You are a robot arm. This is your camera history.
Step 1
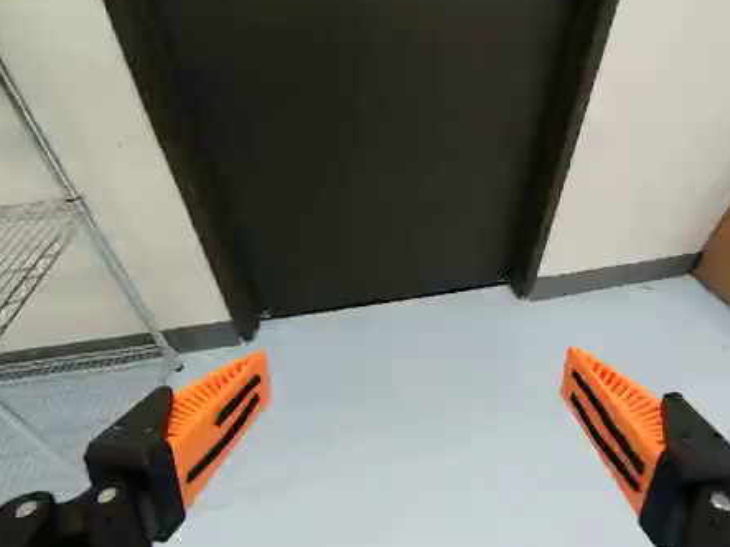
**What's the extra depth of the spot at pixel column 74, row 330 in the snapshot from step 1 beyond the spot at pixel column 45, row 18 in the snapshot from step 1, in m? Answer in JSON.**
{"estimate_m": 0.430}

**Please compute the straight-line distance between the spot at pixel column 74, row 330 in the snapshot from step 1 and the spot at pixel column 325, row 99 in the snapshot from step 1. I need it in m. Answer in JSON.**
{"estimate_m": 0.970}

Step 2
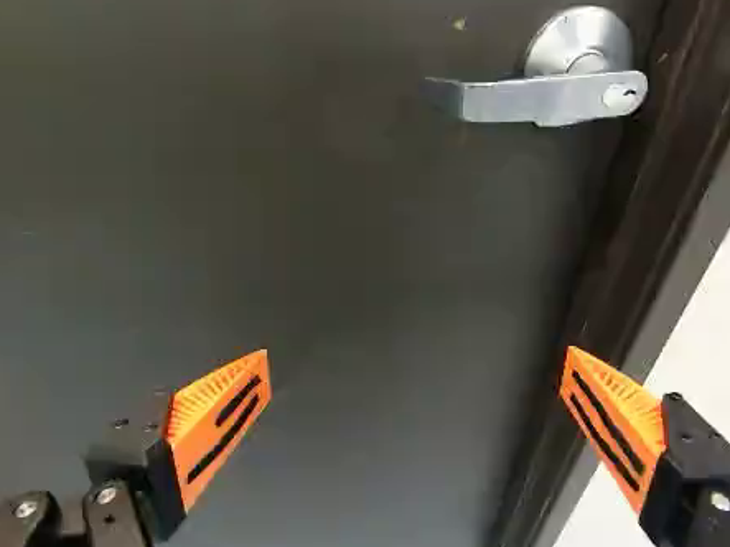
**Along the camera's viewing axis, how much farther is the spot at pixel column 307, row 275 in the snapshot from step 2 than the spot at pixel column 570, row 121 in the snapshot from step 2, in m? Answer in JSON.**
{"estimate_m": 0.139}

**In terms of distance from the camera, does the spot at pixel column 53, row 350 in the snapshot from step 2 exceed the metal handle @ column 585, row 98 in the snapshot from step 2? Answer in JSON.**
{"estimate": true}

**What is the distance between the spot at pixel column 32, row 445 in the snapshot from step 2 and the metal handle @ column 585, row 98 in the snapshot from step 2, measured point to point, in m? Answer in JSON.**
{"estimate_m": 0.672}

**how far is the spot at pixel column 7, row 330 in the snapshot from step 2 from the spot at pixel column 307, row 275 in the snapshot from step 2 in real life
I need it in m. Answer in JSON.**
{"estimate_m": 0.281}

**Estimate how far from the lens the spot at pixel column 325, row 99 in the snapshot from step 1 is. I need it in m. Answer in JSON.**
{"estimate_m": 0.960}

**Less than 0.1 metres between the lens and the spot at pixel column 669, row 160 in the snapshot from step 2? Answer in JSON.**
{"estimate": false}

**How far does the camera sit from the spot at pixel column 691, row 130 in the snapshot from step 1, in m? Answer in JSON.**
{"estimate_m": 1.069}

